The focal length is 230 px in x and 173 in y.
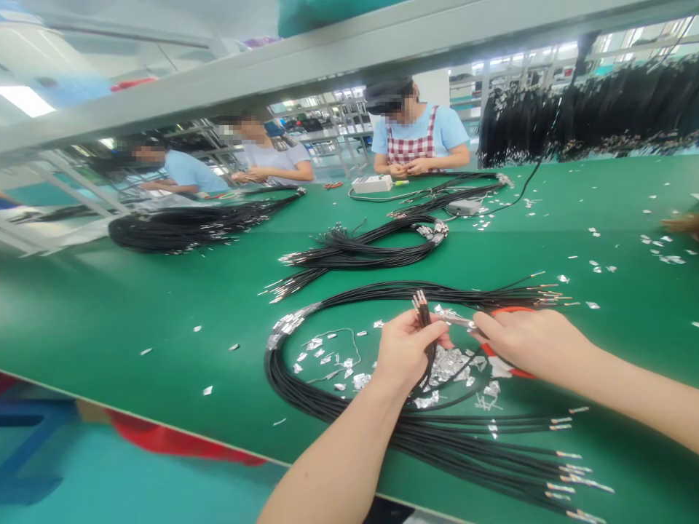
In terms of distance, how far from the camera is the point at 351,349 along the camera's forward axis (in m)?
0.382

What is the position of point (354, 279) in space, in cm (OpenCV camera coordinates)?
(1.5, 5.0, 51.8)

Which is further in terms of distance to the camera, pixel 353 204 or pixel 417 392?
pixel 353 204

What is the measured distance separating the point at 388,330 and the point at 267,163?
155.3 centimetres

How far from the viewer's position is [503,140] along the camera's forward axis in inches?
46.21

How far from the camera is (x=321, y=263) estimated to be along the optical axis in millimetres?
604

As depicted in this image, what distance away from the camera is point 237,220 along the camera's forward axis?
96.8 centimetres

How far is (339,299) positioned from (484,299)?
0.875ft

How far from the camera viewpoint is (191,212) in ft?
3.712

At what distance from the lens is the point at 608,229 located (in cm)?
39.6

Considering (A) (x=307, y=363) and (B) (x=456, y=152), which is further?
(B) (x=456, y=152)

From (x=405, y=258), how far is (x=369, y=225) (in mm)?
246

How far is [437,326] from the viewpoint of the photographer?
0.805 feet

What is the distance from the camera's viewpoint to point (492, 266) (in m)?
0.424

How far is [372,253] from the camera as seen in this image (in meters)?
0.558

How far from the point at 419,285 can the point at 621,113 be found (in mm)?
1592

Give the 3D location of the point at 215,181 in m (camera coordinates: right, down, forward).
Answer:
(-0.969, -0.810, 1.997)

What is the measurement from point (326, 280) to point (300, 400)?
281 mm

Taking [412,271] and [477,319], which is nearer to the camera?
[477,319]

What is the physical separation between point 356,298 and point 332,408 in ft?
0.697

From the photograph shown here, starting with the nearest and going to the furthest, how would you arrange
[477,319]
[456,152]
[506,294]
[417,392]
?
[477,319]
[417,392]
[506,294]
[456,152]

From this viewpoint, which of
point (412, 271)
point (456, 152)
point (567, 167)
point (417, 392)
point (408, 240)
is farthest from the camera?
point (456, 152)

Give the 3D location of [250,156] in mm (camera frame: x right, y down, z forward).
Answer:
(-549, -814, 1479)
